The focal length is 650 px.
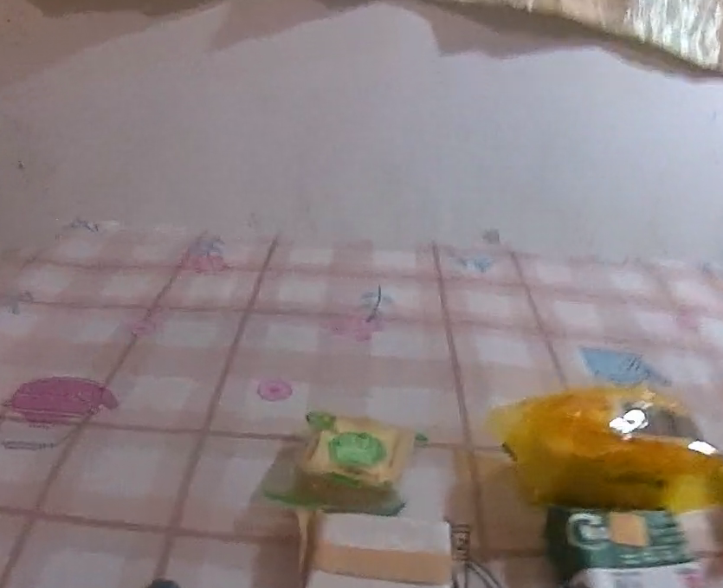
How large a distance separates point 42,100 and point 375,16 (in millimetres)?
515

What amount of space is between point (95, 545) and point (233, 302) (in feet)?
0.697

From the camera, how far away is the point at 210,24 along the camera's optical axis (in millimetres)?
884

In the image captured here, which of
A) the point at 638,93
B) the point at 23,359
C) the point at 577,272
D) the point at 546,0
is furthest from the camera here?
the point at 638,93

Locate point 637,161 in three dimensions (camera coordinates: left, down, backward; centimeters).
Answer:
(-45.3, -24.0, -100.5)

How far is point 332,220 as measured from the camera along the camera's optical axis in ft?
3.379

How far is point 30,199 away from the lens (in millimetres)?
968

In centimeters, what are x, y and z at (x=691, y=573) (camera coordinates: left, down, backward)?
(-12.3, 9.8, -20.1)

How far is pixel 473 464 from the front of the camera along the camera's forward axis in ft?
0.931

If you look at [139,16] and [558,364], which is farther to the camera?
[139,16]

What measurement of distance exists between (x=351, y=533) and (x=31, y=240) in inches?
38.29

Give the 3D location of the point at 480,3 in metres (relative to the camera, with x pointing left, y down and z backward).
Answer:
(-0.169, -0.441, -0.890)

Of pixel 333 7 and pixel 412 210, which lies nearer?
pixel 333 7

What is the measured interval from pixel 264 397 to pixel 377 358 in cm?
7.3

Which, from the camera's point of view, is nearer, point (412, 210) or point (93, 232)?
point (93, 232)

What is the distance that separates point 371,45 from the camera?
915 mm

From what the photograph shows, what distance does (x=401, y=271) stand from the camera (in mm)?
475

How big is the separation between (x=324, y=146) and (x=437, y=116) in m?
0.177

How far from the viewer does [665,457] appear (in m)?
0.237

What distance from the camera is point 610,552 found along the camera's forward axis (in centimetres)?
21.0

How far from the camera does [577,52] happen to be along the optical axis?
0.924 metres

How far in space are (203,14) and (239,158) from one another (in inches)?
9.31

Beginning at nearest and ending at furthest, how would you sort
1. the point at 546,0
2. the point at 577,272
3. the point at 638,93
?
the point at 577,272 < the point at 546,0 < the point at 638,93
